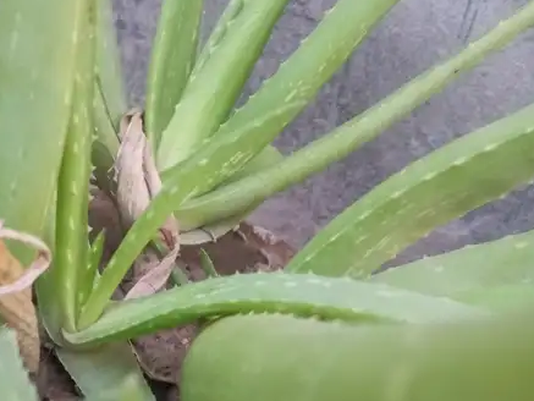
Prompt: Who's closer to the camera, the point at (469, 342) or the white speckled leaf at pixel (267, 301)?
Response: The point at (469, 342).

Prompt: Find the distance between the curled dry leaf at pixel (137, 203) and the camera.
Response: 87.8 cm.

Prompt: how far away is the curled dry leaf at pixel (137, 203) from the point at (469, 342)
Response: 40.2 cm.

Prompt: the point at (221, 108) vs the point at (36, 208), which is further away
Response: The point at (221, 108).

